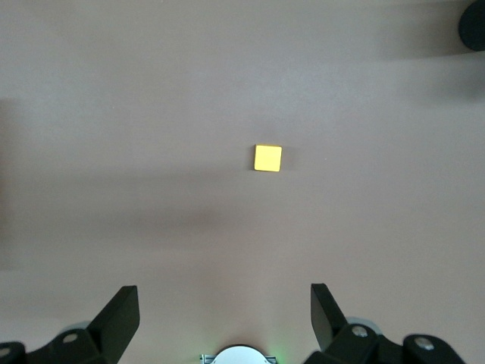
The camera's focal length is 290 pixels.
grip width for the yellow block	5.5 centimeters
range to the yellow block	58.2 centimeters
